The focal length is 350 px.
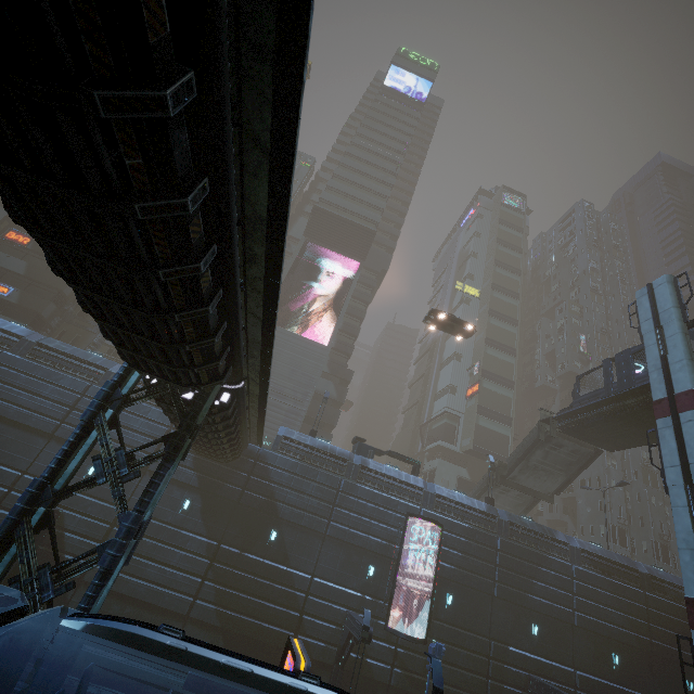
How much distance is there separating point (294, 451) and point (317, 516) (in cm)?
450

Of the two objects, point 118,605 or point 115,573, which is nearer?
point 115,573

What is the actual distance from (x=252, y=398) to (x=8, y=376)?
18285 millimetres

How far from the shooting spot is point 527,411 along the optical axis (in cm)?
6600

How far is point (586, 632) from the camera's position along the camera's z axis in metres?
23.5

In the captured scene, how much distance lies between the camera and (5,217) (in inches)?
1540

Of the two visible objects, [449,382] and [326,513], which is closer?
[326,513]

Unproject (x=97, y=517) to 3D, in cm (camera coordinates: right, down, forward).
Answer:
(-1436, 981, 1994)

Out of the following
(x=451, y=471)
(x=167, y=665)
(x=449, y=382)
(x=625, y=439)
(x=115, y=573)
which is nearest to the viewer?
(x=115, y=573)

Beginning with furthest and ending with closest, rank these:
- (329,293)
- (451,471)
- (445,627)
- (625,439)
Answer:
(329,293) → (451,471) → (625,439) → (445,627)

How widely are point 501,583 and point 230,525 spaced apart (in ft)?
60.9

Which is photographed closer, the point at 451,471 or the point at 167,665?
the point at 167,665

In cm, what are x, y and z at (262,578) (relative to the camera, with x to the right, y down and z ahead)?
(-500, 1377, 2064)

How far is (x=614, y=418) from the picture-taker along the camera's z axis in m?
22.9

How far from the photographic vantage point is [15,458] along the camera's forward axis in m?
20.5

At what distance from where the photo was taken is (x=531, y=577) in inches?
950

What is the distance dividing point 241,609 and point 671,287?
31.1 metres

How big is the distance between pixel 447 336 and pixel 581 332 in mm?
22113

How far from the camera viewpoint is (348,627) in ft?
64.1

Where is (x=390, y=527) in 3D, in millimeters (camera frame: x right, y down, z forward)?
(2986, 12276, 23594)

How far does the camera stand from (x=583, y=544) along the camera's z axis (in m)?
26.8

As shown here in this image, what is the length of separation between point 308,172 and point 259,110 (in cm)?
5873

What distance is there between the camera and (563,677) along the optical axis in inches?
859
